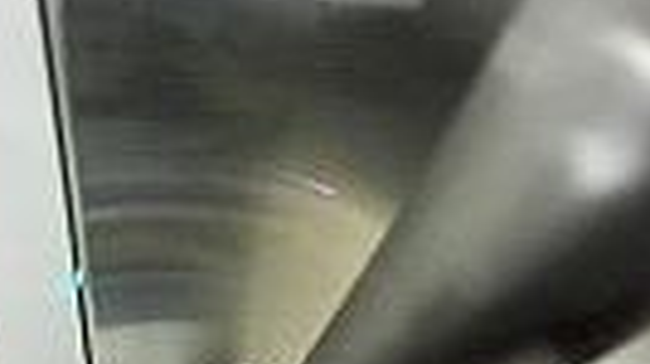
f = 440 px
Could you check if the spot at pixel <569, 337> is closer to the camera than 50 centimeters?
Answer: Yes
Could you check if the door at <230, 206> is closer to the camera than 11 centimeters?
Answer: No
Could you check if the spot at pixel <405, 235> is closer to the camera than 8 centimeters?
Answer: No
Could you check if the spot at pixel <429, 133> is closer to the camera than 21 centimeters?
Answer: Yes
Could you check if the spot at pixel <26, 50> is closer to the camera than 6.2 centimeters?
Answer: No
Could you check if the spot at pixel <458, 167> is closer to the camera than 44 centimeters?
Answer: Yes
